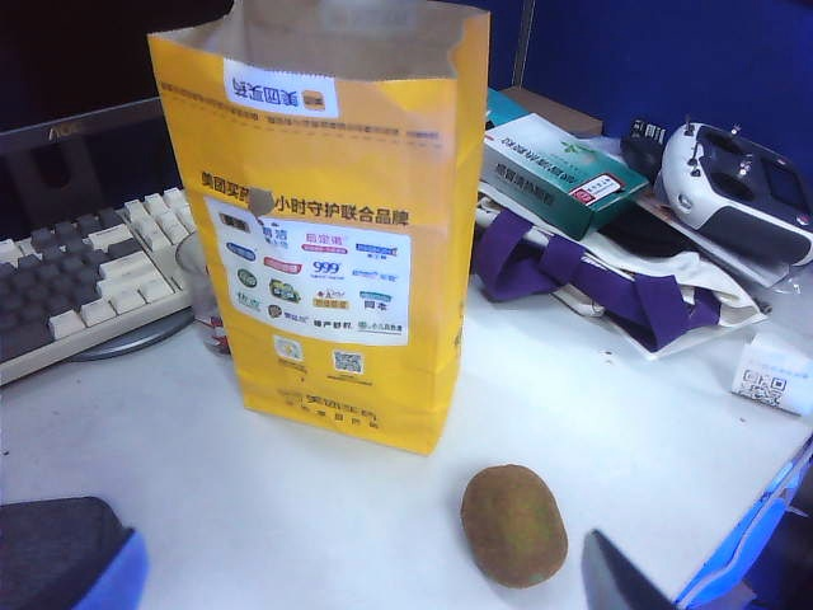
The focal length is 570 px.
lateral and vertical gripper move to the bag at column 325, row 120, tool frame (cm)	3.3 left, then 2.8 up
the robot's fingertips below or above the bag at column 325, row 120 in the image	below
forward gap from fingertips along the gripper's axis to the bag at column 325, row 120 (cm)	19.7
